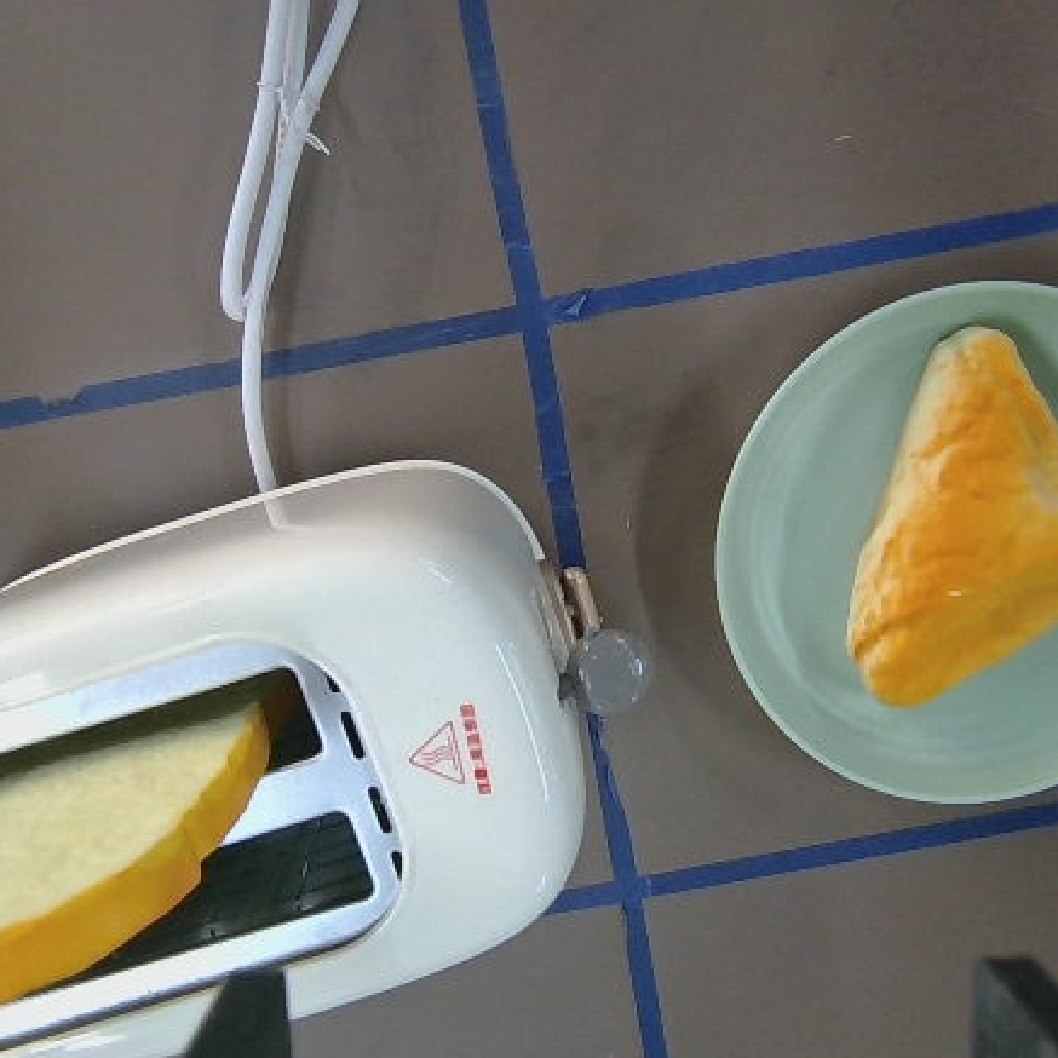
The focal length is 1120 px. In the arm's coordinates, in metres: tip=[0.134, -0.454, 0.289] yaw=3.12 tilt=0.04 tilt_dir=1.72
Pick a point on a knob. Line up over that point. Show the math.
Knob: pixel (608, 671)
Where the gripper would land: (581, 716)
Offset right in the image ≈ 0.008 m
Offset up in the image ≈ 0.012 m
Image right, in the arm's axes = (cos(yaw), sin(yaw)) = (cos(3.12), sin(3.12)) = (-1.000, 0.022)
Image up, in the arm's axes = (-sin(yaw), cos(yaw)) = (-0.022, -1.000)
Move = offset right * image right + offset up * image up = 0.008 * (-1.000, 0.022) + 0.012 * (-0.022, -1.000) = (-0.008, -0.012) m
Target = tip + move = (0.134, -0.454) + (-0.008, -0.012) = (0.126, -0.466) m
Length of the move = sqrt((-0.008)^2 + (-0.012)^2) = 0.014 m
Lined up before moving (within 0.02 m)? 0.014 < 0.02, so yes
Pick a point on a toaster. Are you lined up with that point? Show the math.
Toaster: pixel (417, 630)
Where the gripper would land: (581, 716)
Offset right in the image ≈ -0.042 m
Offset up in the image ≈ 0.029 m
Image right, in the arm's axes = (cos(yaw), sin(yaw)) = (cos(3.12), sin(3.12)) = (-1.000, 0.022)
Image up, in the arm's axes = (-sin(yaw), cos(yaw)) = (-0.022, -1.000)
Move = offset right * image right + offset up * image up = -0.042 * (-1.000, 0.022) + 0.029 * (-0.022, -1.000) = (0.041, -0.030) m
Target = tip + move = (0.134, -0.454) + (0.041, -0.030) = (0.175, -0.484) m
Length of the move = sqrt(0.041^2 + (-0.030)^2) = 0.051 m
Lined up (within 0.02 m)? 0.051 >= 0.02, so no
